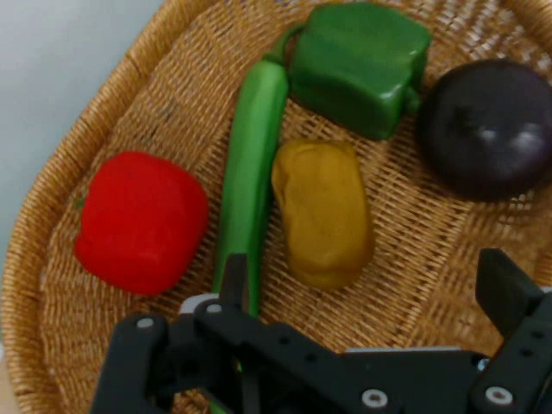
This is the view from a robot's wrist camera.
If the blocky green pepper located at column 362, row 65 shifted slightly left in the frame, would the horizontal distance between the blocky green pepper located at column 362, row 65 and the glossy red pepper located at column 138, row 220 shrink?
Yes
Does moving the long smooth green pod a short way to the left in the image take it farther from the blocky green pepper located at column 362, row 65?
Yes
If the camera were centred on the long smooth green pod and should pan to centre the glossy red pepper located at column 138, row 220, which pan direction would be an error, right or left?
Right
